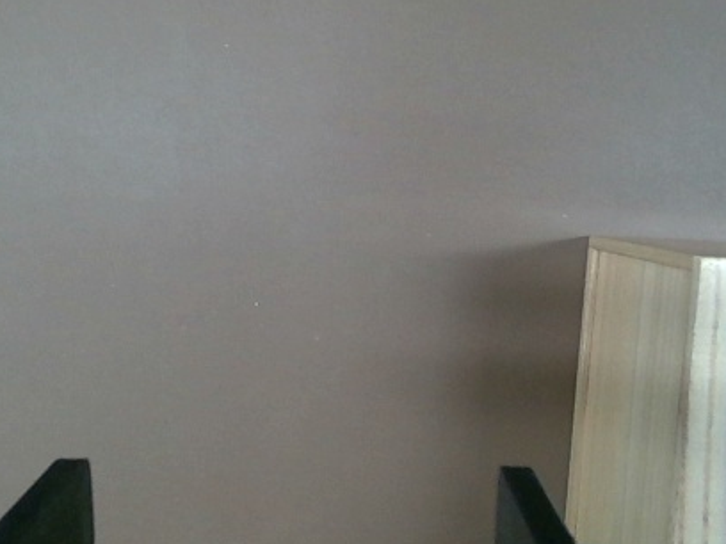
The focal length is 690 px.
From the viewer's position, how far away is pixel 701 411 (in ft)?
1.485

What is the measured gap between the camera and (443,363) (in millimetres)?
662

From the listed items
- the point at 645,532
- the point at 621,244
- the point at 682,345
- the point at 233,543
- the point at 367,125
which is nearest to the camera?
the point at 682,345

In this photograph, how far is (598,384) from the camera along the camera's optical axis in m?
0.618

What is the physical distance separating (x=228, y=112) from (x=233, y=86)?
25 millimetres

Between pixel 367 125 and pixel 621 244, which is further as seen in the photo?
pixel 367 125

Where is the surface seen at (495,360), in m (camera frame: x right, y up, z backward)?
(0.125, -0.083, -0.663)

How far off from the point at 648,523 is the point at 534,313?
8.44 inches

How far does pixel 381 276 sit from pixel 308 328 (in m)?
0.085

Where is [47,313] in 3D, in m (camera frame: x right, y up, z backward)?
(-0.303, -0.040, -0.651)

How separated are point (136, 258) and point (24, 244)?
4.28 inches

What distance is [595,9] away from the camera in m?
0.627

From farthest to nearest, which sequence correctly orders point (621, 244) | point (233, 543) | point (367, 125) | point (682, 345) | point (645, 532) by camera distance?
1. point (233, 543)
2. point (367, 125)
3. point (621, 244)
4. point (645, 532)
5. point (682, 345)

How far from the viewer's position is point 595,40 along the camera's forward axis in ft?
2.068

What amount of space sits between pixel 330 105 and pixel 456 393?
297 mm

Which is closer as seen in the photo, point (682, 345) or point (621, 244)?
point (682, 345)

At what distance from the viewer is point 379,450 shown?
0.671 m

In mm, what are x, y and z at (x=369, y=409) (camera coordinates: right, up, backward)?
(5, -132, -667)

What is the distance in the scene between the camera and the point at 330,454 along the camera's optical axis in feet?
2.201

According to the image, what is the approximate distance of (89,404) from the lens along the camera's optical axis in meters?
0.662

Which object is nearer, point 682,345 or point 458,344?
point 682,345

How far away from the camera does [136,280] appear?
64.9 centimetres

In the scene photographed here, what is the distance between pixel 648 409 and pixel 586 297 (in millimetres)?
161
